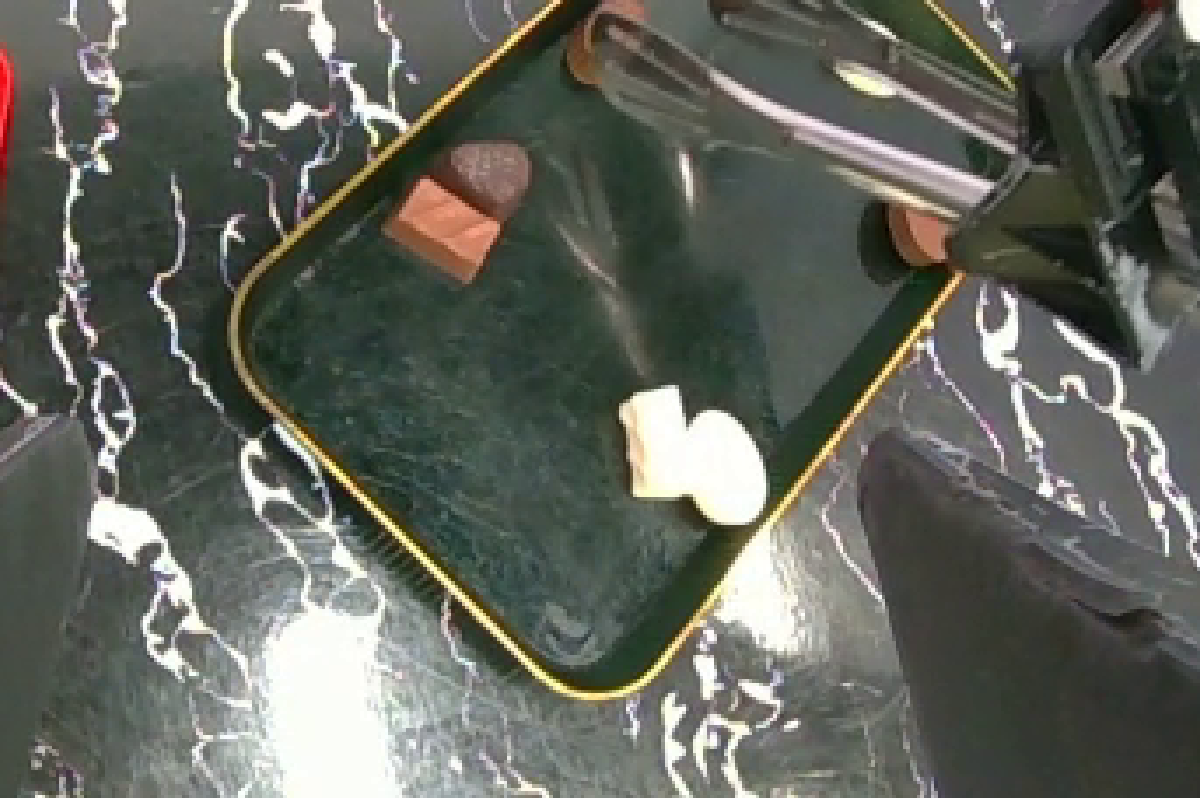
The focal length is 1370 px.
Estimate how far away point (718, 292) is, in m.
0.506
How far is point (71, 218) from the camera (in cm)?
44.1
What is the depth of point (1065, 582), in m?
0.105
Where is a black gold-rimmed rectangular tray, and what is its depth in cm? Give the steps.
Location: (456, 404)
Edge pixels: (469, 74), (836, 440)
Size in the image = sqrt((836 - 469)^2 + (440 - 74)^2) = 518 px
Actual size: about 18.5 cm
Depth = focal length * actual size / size in the image = 1370 * 18.5 / 518 = 48.9 cm
